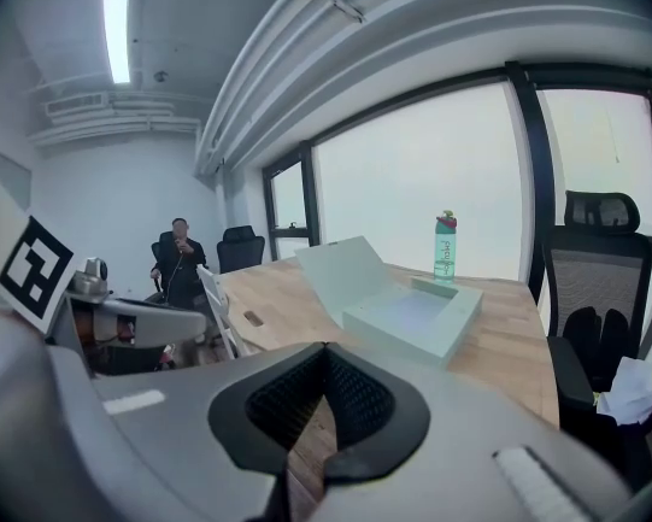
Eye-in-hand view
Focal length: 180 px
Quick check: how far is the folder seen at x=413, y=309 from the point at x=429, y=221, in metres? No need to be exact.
0.76 m
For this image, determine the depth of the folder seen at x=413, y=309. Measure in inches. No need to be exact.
18 in or so.
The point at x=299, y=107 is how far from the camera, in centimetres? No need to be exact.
Somewhere near 113 cm.
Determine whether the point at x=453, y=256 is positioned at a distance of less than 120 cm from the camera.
yep
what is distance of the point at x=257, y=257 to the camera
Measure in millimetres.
The point at x=257, y=257 sits about 1763 mm away.
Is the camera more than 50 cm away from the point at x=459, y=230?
yep
